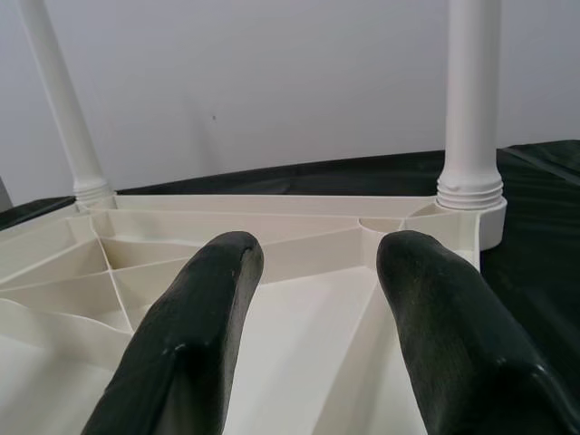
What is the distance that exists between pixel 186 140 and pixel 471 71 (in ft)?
2.182

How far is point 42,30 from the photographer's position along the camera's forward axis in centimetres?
40.5

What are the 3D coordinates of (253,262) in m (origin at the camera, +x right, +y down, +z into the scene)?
(-0.008, 0.012, 0.089)

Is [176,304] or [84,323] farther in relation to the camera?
[84,323]

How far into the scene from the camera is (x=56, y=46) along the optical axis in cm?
42.1

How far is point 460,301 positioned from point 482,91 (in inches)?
9.69

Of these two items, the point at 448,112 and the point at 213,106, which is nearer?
the point at 448,112

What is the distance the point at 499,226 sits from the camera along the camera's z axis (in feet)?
0.909

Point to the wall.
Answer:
(273, 82)

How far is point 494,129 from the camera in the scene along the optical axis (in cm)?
26.9

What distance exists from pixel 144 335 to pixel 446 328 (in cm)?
5.3

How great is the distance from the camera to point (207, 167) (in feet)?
2.703

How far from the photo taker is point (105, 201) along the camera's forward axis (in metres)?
0.467

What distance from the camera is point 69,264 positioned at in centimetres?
31.8

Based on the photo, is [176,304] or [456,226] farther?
[456,226]

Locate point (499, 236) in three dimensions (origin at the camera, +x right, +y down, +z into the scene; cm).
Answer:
(16.4, 1.9, 28.0)

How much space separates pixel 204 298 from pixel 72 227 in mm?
428

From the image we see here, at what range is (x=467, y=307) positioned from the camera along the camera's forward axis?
6.4 centimetres
